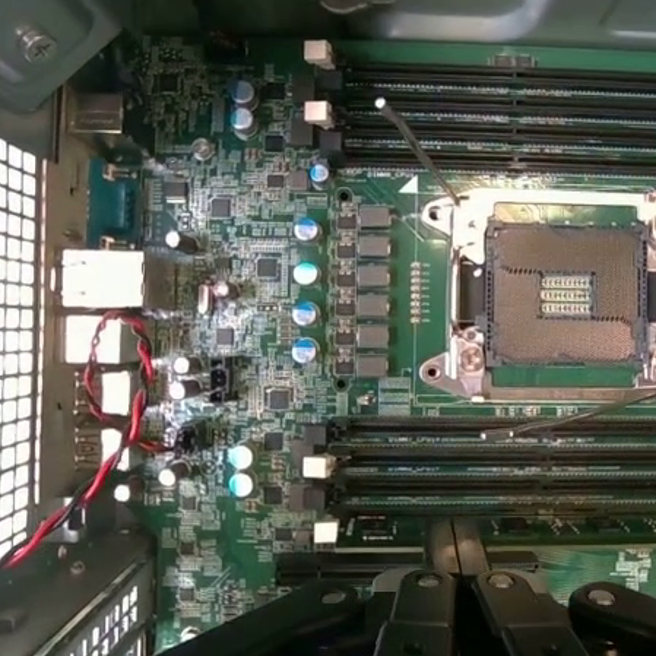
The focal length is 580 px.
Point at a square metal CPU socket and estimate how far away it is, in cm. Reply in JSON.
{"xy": [566, 285], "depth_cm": 20.8}
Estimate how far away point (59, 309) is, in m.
0.171
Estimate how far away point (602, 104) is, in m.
0.208
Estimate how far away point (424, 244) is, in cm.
20.7
